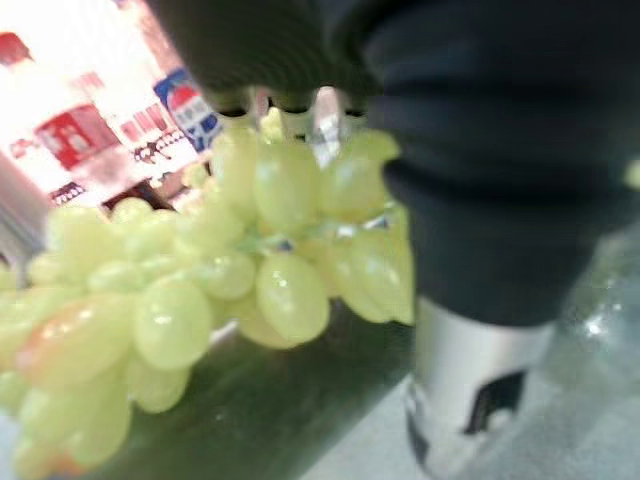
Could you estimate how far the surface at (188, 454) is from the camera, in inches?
Depth: 4.9 inches.
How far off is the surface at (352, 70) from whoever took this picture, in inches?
Around 2.8 inches.
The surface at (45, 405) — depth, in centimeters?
The camera is 8.5 centimeters from the surface at (45, 405).
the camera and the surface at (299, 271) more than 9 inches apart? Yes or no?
no
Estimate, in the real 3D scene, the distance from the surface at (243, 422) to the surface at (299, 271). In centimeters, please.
Estimated: 7.3 centimeters.
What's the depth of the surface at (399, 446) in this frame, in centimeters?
That's 10.4 centimeters.
